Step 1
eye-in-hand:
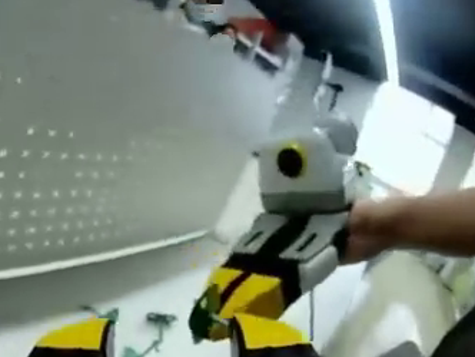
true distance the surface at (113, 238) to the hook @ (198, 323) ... 13.5 inches
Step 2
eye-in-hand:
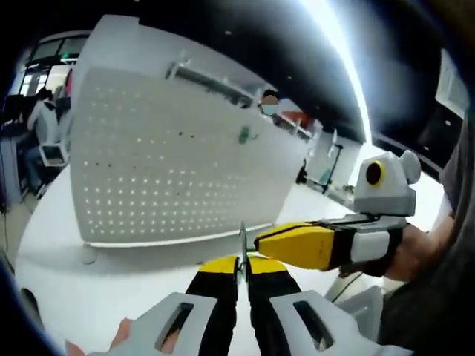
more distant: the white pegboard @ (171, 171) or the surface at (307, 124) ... the surface at (307, 124)
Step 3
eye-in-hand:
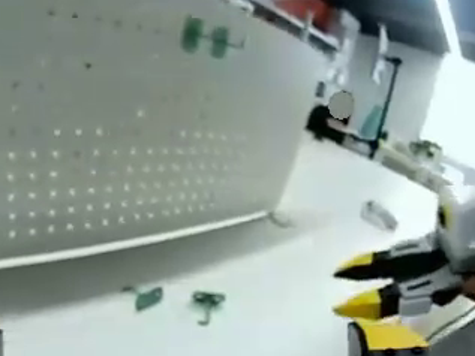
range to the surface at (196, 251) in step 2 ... 15.0 inches
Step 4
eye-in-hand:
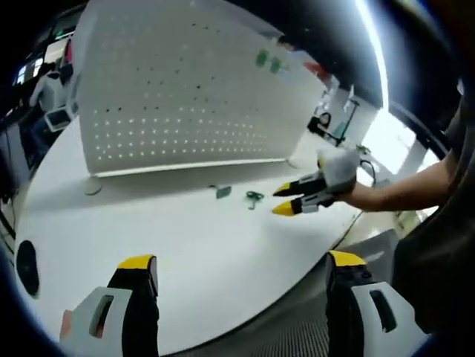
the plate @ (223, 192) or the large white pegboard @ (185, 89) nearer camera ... the large white pegboard
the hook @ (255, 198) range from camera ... 15.3 inches
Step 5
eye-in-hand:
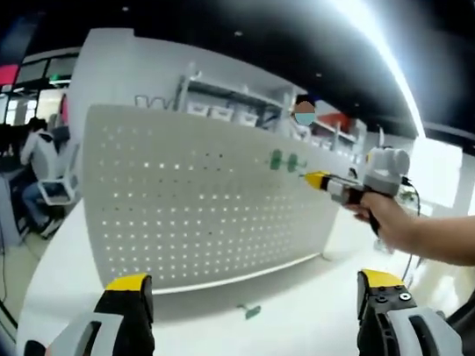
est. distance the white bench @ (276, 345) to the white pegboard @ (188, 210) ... 12.3 inches
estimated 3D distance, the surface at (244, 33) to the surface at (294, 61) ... 38.1 inches
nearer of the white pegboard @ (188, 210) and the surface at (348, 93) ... the white pegboard @ (188, 210)
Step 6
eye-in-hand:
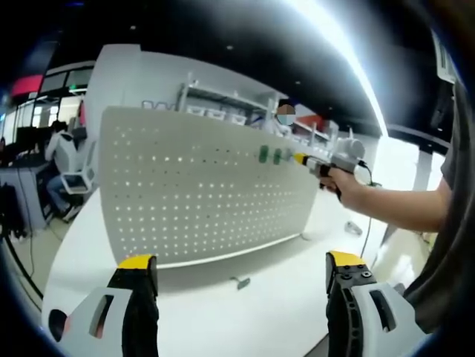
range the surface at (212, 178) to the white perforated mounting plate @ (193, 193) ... 2.1 inches
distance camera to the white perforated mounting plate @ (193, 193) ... 12.9 inches
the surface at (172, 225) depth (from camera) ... 12.6 inches
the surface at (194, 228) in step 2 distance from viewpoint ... 15.9 inches
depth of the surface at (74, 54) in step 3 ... 11.0 inches
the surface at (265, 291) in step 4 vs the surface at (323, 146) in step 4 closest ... the surface at (265, 291) in step 4
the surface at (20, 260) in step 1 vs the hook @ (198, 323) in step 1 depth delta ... 6.2 inches
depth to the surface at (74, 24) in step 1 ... 9.5 inches
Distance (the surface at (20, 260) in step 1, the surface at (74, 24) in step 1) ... 11.8 inches
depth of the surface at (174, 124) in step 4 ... 11.8 inches
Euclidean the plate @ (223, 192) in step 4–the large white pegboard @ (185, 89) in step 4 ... 9.2 inches
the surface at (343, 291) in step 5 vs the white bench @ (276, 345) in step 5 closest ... the white bench @ (276, 345) in step 5
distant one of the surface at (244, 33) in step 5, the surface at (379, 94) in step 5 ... the surface at (379, 94) in step 5
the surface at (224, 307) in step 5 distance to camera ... 13.1 inches
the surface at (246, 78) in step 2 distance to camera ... 111.4 inches
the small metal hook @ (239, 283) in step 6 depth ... 12.9 inches
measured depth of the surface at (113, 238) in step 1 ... 17.6 inches
